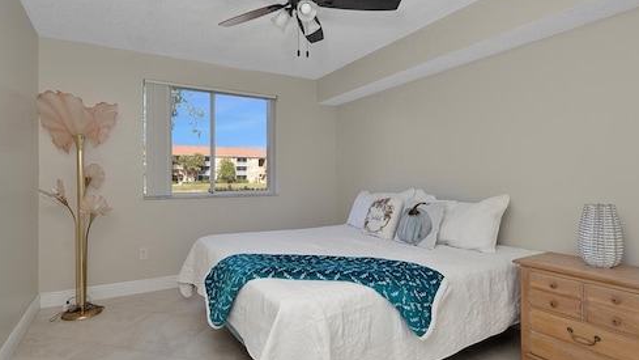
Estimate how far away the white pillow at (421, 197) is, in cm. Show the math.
Endpoints: (404, 202), (436, 197)
Real size: about 29.9 cm
Apparent size = sqrt((436 - 404)^2 + (202 - 197)^2) = 32 px
Focal length: about 340 px
Distance from the camera = focal length * real size / apparent size = 340 * 29.9 / 32 = 317.7 cm
